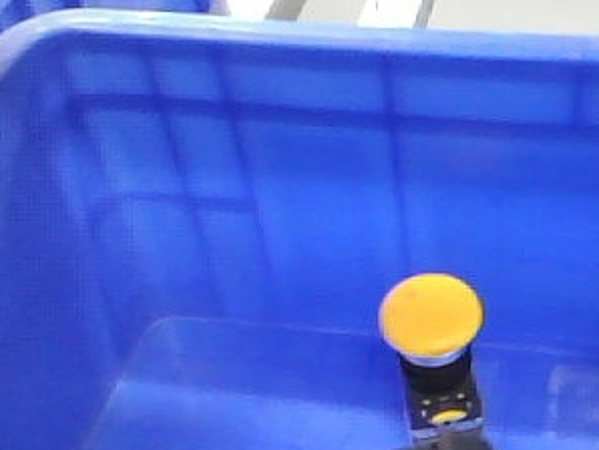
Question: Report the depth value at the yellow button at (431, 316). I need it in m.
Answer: Approximately 0.349 m.

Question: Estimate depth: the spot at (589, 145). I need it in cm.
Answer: It's 33.9 cm away.

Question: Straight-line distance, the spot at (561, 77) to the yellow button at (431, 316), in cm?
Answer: I'd say 9.6 cm.

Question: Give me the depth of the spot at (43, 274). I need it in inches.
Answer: 15.2 in.

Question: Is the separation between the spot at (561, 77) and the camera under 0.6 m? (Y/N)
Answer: Y.

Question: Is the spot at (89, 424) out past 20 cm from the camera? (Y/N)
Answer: Y.

